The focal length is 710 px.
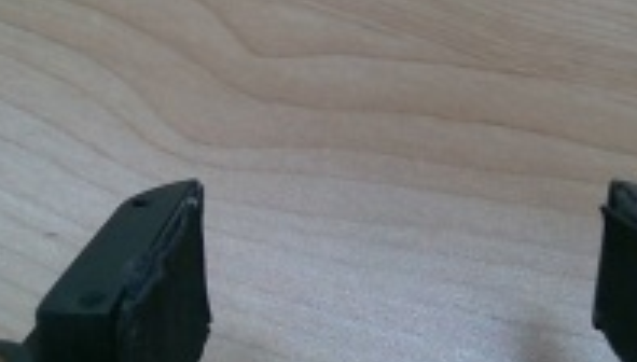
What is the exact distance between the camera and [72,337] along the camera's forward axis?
0.07 metres

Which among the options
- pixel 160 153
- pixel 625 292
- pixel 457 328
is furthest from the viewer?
pixel 160 153

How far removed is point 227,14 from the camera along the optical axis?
0.16m

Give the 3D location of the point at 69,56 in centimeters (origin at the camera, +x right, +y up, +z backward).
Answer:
(-5.5, 2.8, -15.8)

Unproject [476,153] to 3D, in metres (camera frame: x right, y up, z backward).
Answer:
(0.032, 0.005, -0.139)

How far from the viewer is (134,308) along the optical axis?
0.07m

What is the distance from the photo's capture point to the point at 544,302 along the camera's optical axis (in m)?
0.12

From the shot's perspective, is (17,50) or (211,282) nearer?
(211,282)

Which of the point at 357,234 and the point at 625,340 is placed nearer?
the point at 625,340

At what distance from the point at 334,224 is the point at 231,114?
0.03 meters

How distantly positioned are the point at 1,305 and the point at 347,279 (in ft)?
0.21

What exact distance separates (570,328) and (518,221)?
0.072 ft

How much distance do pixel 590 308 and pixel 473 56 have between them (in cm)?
5.8

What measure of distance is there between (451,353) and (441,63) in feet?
0.20

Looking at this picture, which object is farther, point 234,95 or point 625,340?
point 234,95

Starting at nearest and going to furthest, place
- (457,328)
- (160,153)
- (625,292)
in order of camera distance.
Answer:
(625,292)
(457,328)
(160,153)

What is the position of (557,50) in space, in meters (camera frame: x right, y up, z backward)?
(0.051, 0.028, -0.149)

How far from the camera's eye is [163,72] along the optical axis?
15.4 cm

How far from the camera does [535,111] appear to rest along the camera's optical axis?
0.14m

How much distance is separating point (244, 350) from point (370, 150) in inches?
1.83

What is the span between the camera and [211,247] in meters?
0.13

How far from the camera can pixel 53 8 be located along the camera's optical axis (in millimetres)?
165

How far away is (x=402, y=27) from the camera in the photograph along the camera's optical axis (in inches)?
6.10
